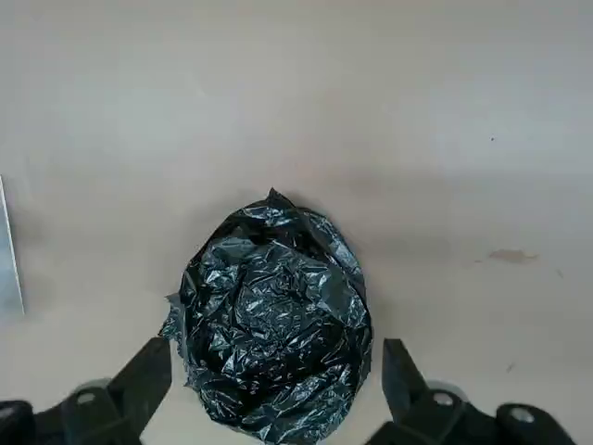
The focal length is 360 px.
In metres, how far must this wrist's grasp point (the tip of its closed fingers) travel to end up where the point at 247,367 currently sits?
0.488

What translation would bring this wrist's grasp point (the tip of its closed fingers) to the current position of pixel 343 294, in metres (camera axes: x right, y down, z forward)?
(0.069, 0.039, 0.325)

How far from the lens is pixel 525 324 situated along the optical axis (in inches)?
23.96

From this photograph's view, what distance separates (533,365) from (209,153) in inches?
25.86

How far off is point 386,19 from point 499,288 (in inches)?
18.05

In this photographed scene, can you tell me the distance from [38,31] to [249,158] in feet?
1.126

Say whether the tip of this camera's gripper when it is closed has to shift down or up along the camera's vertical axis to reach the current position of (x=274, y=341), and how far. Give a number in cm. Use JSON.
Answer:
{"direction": "down", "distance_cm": 13.9}

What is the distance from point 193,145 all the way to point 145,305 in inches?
10.92

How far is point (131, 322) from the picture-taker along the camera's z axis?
60.3 cm

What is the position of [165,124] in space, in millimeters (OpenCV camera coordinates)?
(-198, -153, 533)

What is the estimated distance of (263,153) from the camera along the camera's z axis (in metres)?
0.543

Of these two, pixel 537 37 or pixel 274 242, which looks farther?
pixel 537 37

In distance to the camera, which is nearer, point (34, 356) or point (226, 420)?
point (226, 420)

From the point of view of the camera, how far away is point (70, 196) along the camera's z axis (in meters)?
0.555

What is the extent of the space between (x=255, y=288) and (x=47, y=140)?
0.387 m

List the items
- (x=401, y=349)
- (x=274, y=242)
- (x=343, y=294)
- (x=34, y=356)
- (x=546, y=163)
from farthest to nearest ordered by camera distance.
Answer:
(x=34, y=356), (x=546, y=163), (x=343, y=294), (x=274, y=242), (x=401, y=349)

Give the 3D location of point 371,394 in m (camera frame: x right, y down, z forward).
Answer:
(0.130, 0.297, 0.636)

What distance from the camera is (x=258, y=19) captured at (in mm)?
504

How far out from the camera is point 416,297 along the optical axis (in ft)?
1.958

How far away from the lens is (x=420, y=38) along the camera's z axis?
511 mm

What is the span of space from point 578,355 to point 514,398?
132 millimetres

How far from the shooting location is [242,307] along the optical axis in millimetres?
584

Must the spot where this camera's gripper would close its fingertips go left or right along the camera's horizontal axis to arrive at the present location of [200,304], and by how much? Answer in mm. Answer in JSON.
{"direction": "left", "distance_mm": 136}

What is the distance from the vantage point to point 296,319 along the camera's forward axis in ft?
1.939

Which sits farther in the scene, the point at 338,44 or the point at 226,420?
the point at 226,420

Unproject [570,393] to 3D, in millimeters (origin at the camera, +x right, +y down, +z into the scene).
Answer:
(487, 297, 638)

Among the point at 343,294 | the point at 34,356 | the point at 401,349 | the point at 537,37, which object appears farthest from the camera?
the point at 34,356
